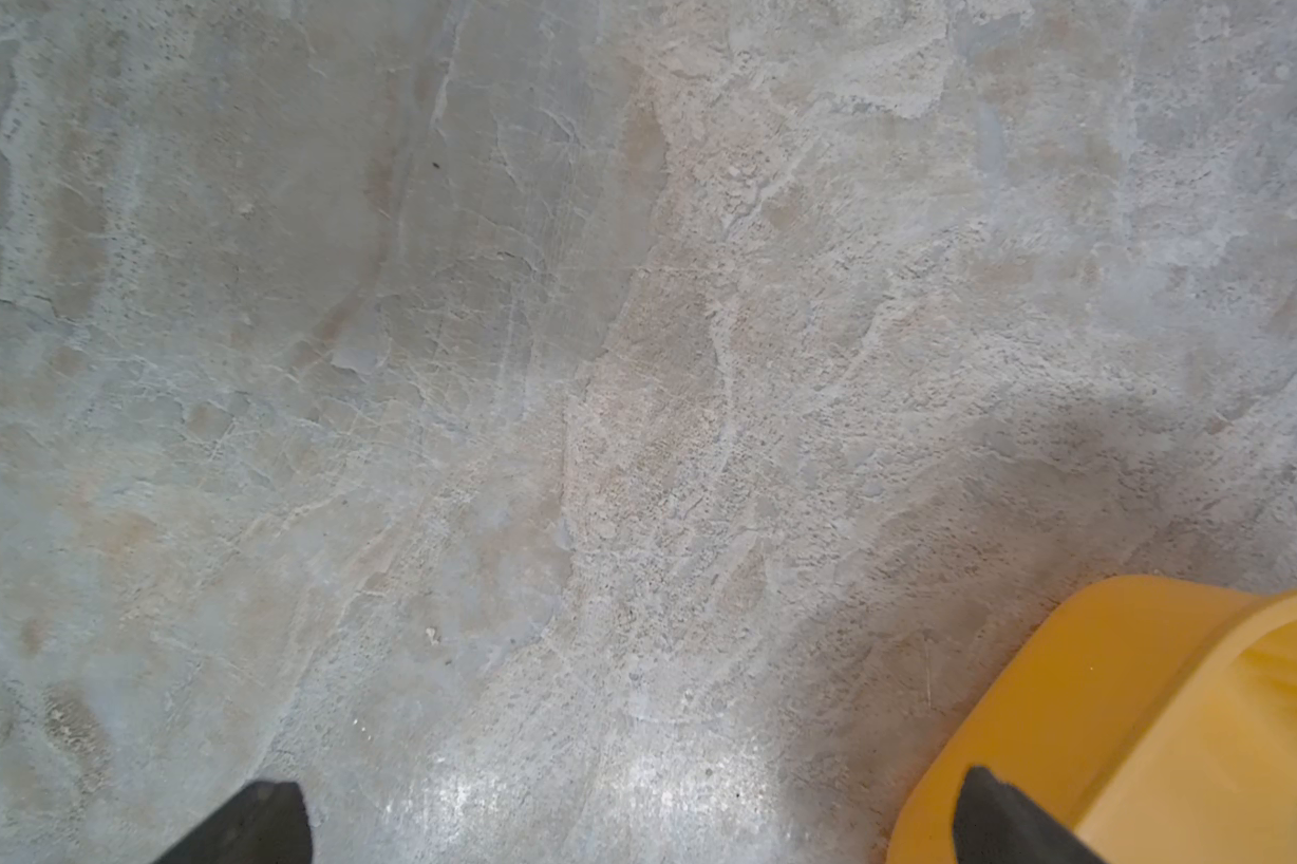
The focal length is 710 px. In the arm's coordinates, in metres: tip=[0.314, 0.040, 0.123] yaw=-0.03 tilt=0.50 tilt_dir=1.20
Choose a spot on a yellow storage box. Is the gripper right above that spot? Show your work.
Yellow storage box: pixel (1249, 689)
Where the gripper would land: (570, 587)
Offset right in the picture ~ 0.223 m
Offset up in the picture ~ -0.041 m
Picture right, in the arm's axes = (cos(yaw), sin(yaw)) = (cos(-0.03), sin(-0.03)) = (1.000, -0.030)
Picture up, in the arm's axes = (-sin(yaw), cos(yaw)) = (0.030, 1.000)
Move = offset right * picture right + offset up * picture up = 0.223 * (1.000, -0.030) + (-0.041) * (0.030, 1.000) = (0.222, -0.048) m
Target = tip + move = (0.314, 0.040) + (0.222, -0.048) = (0.536, -0.008) m
Distance to move = sqrt(0.222**2 + (-0.048)**2) = 0.227 m
Lined up (within 0.02 m)? 0.227 >= 0.02, so no
